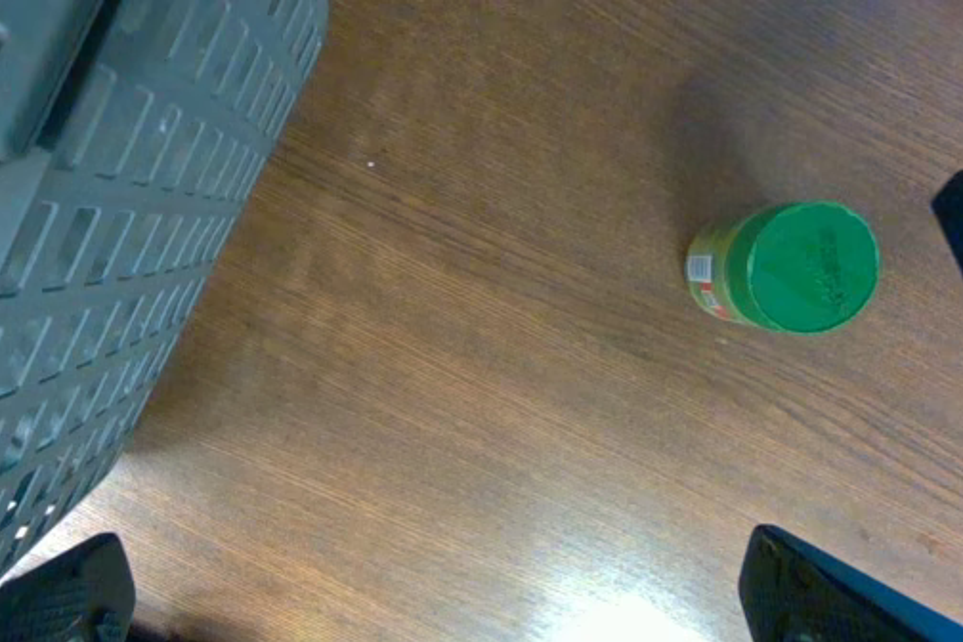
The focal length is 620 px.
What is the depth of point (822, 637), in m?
0.075
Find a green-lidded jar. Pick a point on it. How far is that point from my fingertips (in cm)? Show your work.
Where the fingertips would meet: at (436, 565), depth ≈ 9.5 cm
Green-lidded jar: at (786, 266), depth ≈ 30.4 cm
Ahead = object depth − fingertip depth = 30.4 − 9.5 = 20.9 cm
Right of the fingertips ≈ 17.0 cm
Down from the fingertips ≈ -7.3 cm
Total distance = √(ahead² + right² + down²) = √(20.9² + 17.0² + (-7.3)²) = 27.9 cm
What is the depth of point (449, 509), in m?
0.408
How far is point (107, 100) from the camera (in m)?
0.161
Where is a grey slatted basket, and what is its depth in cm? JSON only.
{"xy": [67, 249], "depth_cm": 18.3}
